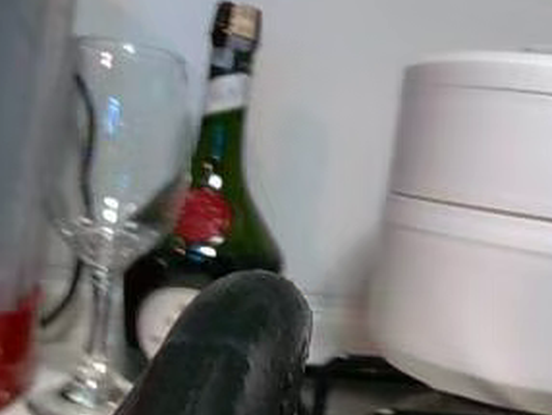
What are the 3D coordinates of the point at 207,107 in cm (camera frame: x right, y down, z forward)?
(-4.2, -6.5, 51.3)

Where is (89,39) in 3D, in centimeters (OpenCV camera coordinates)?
(-10.2, -9.4, 45.6)

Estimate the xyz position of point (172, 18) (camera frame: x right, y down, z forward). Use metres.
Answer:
(-0.074, -0.140, 0.595)

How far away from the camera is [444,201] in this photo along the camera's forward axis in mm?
401

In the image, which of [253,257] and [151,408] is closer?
[151,408]

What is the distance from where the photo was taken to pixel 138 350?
489 millimetres

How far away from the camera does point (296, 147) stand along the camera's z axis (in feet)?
1.99

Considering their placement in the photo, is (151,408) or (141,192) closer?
(151,408)

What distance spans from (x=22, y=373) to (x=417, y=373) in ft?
0.73

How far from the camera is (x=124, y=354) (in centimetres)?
48.2

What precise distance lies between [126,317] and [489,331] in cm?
22.2

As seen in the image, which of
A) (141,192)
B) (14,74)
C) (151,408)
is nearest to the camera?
(151,408)

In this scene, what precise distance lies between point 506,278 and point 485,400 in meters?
0.07

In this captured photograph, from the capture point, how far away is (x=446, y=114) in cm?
40.7

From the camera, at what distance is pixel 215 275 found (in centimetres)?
48.9

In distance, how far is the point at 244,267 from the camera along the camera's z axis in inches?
19.65

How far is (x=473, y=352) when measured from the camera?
0.38 m

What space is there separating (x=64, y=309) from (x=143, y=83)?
156 millimetres

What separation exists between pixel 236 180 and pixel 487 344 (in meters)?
0.21

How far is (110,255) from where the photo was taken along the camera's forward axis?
0.45m

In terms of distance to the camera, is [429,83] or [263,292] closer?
[263,292]

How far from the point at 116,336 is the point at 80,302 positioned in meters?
0.05

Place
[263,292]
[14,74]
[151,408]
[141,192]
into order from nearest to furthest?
[151,408]
[263,292]
[14,74]
[141,192]
